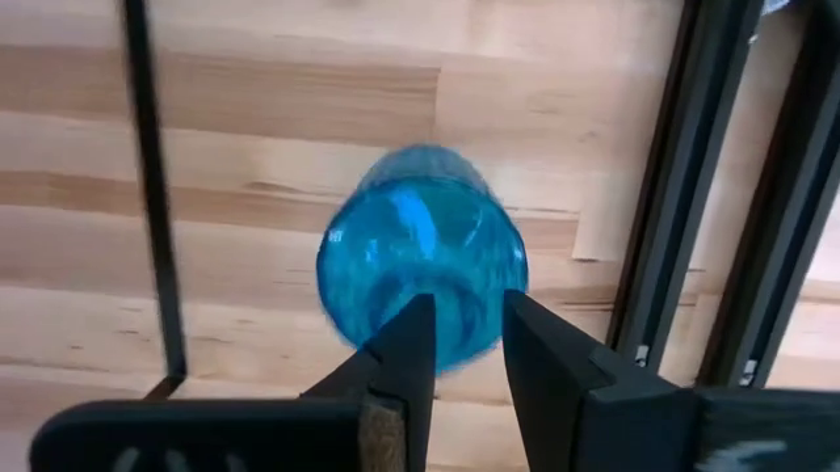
lateral correction for the teal vase located at column 420, row 256: Left
the teal vase located at column 420, row 256 height off gripper centerline, wrist view: 13 millimeters up
